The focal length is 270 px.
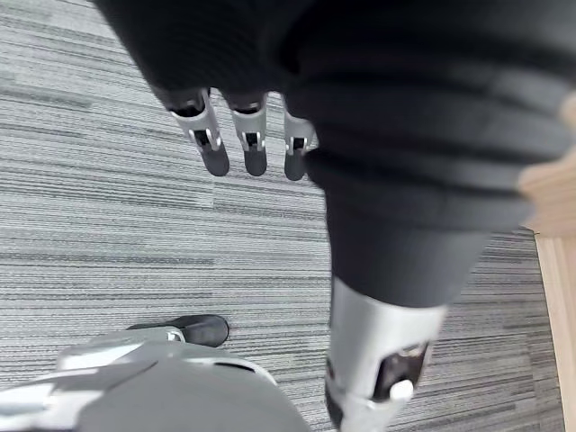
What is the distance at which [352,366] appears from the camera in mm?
73

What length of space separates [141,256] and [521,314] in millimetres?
1116

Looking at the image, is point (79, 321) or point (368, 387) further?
point (79, 321)

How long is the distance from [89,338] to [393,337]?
2.046 feet

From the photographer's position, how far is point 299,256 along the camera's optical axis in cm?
65.9

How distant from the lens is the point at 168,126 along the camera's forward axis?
2.067 ft

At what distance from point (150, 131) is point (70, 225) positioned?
0.832 ft

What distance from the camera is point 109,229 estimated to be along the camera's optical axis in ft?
1.802

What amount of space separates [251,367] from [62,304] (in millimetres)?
525

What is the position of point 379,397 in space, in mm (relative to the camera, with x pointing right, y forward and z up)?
(23, 72, -47)

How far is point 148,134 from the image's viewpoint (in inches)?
24.08

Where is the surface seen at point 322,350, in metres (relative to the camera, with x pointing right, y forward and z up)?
(0.064, 0.632, -0.298)

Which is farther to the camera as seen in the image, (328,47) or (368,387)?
(368,387)

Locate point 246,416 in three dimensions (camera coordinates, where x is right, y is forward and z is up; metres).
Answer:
(-0.019, 0.107, -0.076)

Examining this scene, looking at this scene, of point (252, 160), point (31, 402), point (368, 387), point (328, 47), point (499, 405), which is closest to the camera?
point (328, 47)

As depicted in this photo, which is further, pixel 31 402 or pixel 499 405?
pixel 499 405

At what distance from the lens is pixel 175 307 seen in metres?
0.553

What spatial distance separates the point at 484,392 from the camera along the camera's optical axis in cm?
76.2

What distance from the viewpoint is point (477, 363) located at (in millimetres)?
774

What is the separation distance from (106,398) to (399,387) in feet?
0.363

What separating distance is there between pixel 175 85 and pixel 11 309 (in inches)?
25.64

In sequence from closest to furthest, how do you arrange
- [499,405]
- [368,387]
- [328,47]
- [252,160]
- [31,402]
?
[328,47] < [368,387] < [31,402] < [252,160] < [499,405]

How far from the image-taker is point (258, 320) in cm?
59.8
